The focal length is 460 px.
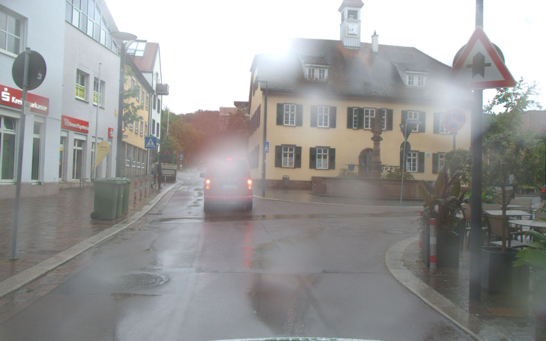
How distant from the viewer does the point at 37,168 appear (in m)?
19.0

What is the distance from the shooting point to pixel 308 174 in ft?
115

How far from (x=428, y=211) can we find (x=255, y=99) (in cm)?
3406

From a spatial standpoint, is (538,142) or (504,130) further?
(504,130)

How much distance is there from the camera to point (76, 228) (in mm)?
10355

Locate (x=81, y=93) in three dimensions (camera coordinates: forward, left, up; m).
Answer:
(26.93, 11.51, 4.15)

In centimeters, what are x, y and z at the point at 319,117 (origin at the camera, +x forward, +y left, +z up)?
(4053, -373, 425)

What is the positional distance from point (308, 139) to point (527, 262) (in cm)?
3104

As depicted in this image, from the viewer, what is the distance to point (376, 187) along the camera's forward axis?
23.4 meters

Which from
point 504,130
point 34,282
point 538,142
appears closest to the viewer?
point 538,142

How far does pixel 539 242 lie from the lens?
14.6ft

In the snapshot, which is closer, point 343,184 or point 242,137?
point 343,184

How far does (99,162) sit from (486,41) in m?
25.9

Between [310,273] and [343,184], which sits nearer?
[310,273]

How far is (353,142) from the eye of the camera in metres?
35.7

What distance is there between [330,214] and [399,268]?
8357 mm

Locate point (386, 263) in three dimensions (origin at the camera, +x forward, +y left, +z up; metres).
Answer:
(7.60, -1.80, -1.52)

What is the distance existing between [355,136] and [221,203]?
21723 mm

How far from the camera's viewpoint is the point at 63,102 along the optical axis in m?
24.6

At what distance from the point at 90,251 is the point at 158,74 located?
188ft

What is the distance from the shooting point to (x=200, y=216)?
15.1m

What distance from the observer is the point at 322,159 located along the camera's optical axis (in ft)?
116

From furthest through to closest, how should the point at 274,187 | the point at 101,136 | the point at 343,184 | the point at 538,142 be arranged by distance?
1. the point at 274,187
2. the point at 101,136
3. the point at 343,184
4. the point at 538,142
